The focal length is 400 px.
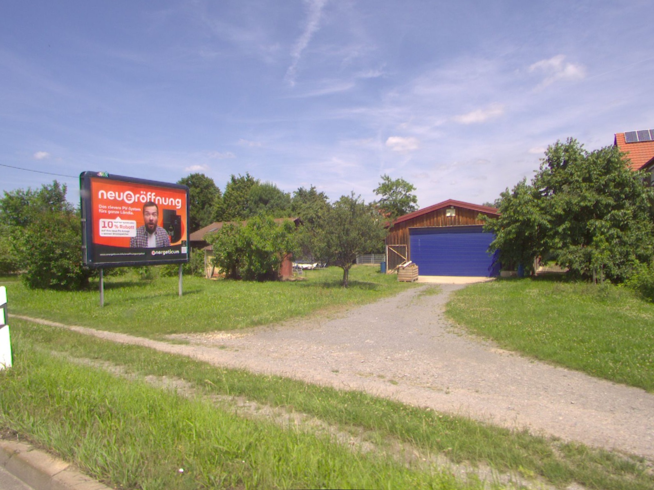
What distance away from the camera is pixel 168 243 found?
14.6 m

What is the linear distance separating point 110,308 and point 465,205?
838 inches

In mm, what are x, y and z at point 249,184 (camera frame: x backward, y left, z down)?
(-54728, 10430, -7865)

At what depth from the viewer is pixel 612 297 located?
12.2m

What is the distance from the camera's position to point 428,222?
90.4 ft

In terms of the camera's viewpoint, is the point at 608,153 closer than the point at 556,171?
Yes

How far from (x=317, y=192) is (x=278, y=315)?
2122 inches

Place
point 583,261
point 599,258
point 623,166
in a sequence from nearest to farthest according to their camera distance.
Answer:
point 599,258 < point 583,261 < point 623,166

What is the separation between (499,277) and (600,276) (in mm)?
7649

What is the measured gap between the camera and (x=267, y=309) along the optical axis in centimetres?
1228

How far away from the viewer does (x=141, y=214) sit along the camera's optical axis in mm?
13693

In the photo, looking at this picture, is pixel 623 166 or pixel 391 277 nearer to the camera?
pixel 623 166

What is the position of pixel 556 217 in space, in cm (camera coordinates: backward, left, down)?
(-1957, -1124, -127)

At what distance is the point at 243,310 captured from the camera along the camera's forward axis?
39.7 ft

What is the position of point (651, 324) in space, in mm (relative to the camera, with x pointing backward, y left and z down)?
(-8886, -7270, 1707)

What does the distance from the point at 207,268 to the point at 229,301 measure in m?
11.2

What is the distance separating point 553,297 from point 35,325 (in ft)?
48.9

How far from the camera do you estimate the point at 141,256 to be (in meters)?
13.7

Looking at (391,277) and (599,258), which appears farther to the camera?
(391,277)

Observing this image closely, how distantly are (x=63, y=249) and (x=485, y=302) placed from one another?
16700 mm

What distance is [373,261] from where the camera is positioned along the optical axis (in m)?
42.2

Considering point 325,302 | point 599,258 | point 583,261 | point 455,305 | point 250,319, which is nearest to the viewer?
point 250,319

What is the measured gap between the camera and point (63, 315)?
11.3 meters
